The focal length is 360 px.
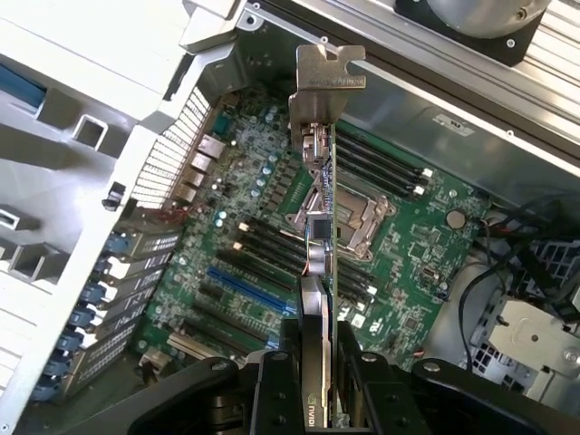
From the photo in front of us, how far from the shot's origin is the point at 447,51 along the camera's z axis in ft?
1.30

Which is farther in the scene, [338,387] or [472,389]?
[338,387]

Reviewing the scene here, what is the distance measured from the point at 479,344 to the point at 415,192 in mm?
183

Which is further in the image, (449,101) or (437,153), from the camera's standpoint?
(437,153)

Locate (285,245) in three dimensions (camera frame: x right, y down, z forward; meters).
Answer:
(-0.006, 0.025, 0.379)

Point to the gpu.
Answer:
[320,213]

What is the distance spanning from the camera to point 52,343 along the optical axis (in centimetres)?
23.4

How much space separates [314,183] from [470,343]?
0.25m

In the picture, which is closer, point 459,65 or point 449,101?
point 449,101

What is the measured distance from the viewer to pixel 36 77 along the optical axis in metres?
0.40

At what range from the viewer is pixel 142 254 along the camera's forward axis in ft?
0.97

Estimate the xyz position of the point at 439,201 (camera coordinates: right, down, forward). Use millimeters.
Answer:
(159, -21, 383)

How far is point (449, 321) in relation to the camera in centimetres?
39.3

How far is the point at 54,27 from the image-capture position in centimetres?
40.2

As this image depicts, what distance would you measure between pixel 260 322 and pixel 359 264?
123 mm

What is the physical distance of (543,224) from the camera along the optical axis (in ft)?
1.21

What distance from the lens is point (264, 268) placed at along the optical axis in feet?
1.25

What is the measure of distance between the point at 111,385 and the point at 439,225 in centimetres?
36.2
